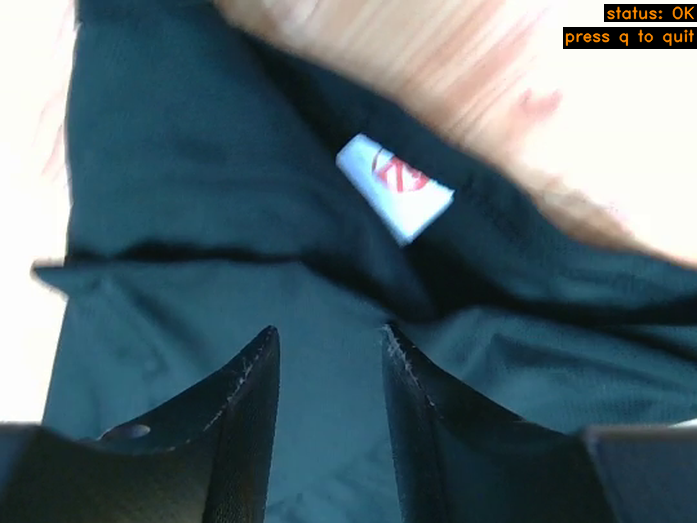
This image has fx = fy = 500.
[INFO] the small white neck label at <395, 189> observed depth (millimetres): 134
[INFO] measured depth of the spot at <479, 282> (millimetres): 147
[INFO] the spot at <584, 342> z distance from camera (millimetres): 147
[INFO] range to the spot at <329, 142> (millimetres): 130
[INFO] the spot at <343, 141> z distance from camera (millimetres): 129
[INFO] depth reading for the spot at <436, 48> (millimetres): 112
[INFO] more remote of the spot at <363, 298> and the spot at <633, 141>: spot at <363, 298>
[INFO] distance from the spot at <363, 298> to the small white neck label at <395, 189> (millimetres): 38
